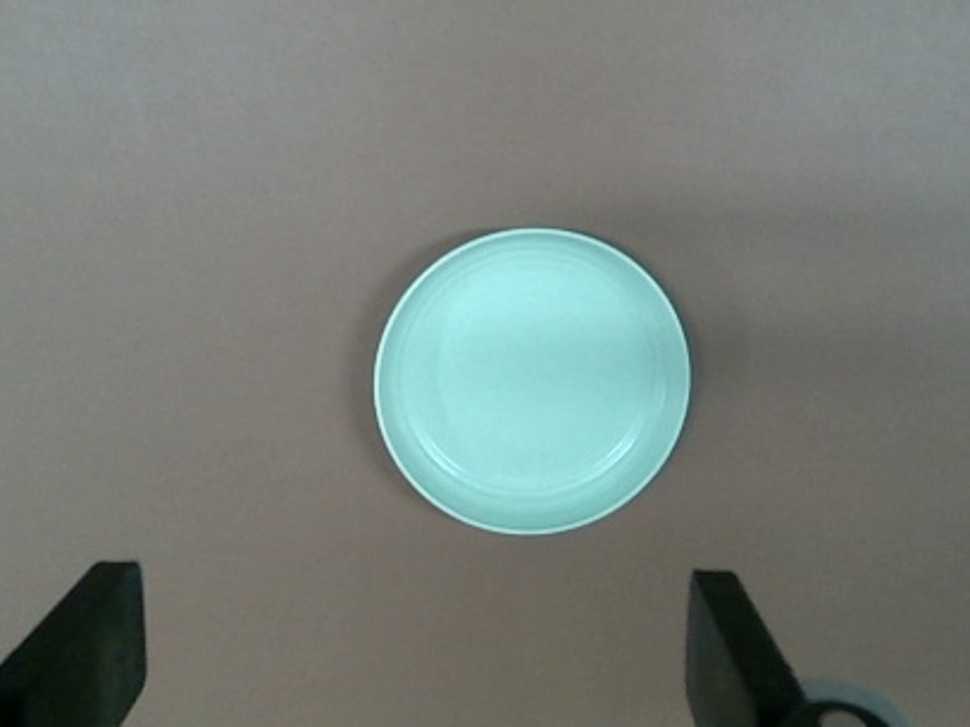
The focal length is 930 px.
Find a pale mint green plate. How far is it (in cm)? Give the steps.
Pixel: (530, 370)
Endpoints: (375, 381), (689, 381)
Size in the image = 689 − 375 = 314 px
Physical size ≈ 19.9 cm
Depth = focal length × physical size ÷ size in the image = 930 × 19.9 ÷ 314 = 58.9 cm
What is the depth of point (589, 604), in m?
0.636
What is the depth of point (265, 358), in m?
0.588
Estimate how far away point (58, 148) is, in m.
0.557
